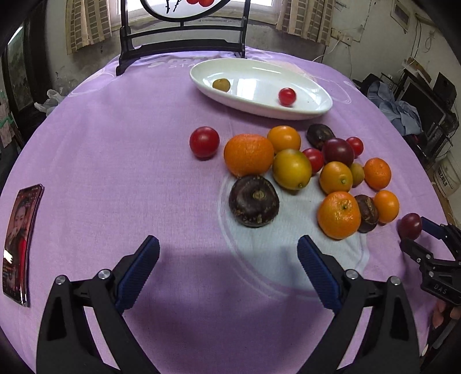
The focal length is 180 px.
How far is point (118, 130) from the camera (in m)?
0.196
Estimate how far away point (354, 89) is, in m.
0.398
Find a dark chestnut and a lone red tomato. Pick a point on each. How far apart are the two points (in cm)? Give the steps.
Dark chestnut: at (253, 200), depth: about 13.4 cm
Lone red tomato: at (204, 142), depth: about 16.5 cm
Offset across the image: about 6.9 cm
Depth offset = 16.5 - 13.4 = 3.1 cm
Total distance = sqrt(offset across the image^2 + depth offset^2) = sqrt(6.9^2 + 3.1^2) = 7.6 cm
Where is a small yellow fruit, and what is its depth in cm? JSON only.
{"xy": [221, 85], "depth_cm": 23.2}
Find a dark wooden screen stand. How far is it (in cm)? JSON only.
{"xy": [184, 49], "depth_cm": 37.6}
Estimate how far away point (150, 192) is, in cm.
15.1
